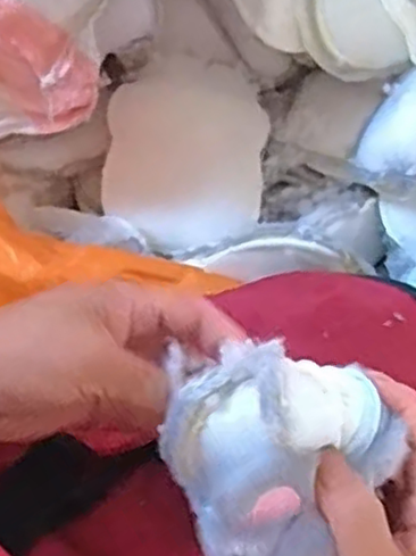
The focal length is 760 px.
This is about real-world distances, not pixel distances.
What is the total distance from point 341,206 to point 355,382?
1.126 feet

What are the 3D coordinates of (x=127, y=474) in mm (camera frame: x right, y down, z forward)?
(-44, 109, 419)

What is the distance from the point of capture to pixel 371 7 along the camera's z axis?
1.900ft

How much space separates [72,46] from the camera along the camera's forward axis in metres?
0.546

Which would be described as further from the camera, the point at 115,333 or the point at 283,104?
the point at 283,104

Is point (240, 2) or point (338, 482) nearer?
point (338, 482)

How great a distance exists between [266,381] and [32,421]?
0.113 metres

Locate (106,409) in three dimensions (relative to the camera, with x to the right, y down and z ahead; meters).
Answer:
(-0.052, 0.067, 0.386)

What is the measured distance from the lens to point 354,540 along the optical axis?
0.309 meters

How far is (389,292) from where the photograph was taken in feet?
1.681

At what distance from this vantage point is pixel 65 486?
1.331 feet

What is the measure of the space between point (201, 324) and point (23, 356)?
3.50 inches

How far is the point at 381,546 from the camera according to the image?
1.005ft

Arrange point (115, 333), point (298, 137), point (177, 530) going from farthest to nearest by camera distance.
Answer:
1. point (298, 137)
2. point (177, 530)
3. point (115, 333)

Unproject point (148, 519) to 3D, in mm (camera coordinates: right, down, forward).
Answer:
(-33, 133, 417)

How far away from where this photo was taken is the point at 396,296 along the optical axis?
50.7cm

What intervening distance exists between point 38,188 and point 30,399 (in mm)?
416

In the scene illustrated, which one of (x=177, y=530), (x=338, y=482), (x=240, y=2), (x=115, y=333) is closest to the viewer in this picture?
(x=338, y=482)

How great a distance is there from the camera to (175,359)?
351 millimetres

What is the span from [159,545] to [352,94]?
417 millimetres

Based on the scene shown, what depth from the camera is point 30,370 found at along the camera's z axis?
327mm

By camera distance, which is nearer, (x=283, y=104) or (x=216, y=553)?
(x=216, y=553)

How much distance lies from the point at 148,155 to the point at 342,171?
0.587ft
